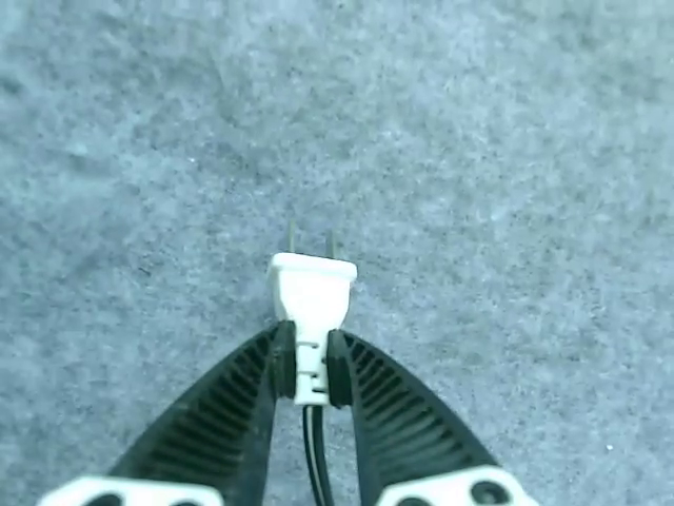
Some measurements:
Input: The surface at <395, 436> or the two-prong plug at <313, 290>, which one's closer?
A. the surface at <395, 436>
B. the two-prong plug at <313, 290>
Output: A.
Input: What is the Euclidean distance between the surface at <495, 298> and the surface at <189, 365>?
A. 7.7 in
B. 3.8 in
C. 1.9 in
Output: B.
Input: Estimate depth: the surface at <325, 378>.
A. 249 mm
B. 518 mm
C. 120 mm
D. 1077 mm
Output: C.
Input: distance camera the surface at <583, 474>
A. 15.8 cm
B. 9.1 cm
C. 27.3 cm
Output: A.
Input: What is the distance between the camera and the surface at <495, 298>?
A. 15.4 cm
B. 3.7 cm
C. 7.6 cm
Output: A.
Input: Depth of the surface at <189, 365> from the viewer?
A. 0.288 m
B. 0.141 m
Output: B.
